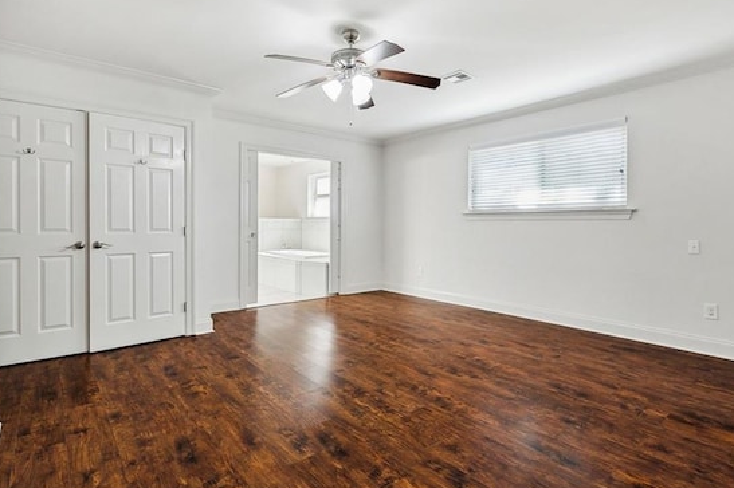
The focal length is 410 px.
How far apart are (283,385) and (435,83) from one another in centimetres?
240

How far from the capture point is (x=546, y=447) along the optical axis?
2133 mm

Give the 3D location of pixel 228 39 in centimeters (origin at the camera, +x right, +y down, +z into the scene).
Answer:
(-103, -153, 304)

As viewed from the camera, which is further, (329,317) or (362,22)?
(329,317)

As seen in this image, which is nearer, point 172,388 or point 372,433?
point 372,433

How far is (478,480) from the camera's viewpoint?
1.86 meters

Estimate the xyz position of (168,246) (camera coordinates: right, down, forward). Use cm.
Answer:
(-192, 2, 400)

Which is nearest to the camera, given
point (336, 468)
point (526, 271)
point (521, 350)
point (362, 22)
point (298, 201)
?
point (336, 468)

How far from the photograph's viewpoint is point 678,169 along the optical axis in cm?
376

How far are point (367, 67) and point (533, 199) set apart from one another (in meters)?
2.84

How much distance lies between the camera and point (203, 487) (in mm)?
1808

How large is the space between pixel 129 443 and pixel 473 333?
3165 millimetres

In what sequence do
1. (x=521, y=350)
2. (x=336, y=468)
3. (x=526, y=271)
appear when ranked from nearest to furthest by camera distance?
1. (x=336, y=468)
2. (x=521, y=350)
3. (x=526, y=271)

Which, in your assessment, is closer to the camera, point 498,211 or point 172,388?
point 172,388

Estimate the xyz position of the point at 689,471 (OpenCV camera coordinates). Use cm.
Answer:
(148, 104, 192)

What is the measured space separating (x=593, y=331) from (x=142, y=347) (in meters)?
4.44

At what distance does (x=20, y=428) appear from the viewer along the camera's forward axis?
2301 mm

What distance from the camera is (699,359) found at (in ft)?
11.4

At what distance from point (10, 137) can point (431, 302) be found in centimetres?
486

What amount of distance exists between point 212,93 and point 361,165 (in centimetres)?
287

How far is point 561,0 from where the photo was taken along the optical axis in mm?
2498

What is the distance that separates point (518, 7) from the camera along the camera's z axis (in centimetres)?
258

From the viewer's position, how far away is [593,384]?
2.95 m
